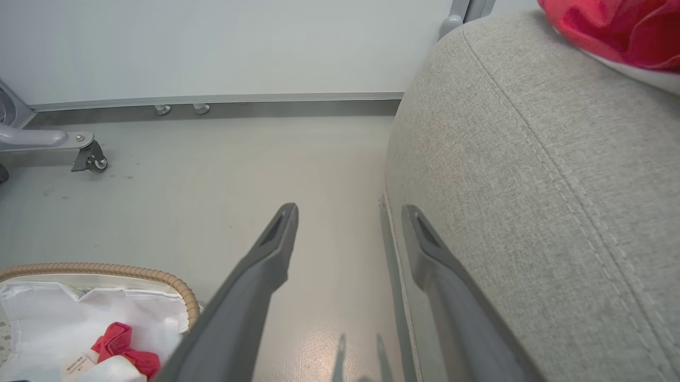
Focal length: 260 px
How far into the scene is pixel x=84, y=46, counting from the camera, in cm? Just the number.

47.8

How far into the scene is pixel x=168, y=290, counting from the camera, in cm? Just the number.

28.8

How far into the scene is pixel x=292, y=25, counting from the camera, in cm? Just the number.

47.2

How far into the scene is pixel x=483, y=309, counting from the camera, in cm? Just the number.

6.3

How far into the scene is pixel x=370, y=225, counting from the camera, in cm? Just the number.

48.0

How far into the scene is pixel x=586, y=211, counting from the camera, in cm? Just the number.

12.1

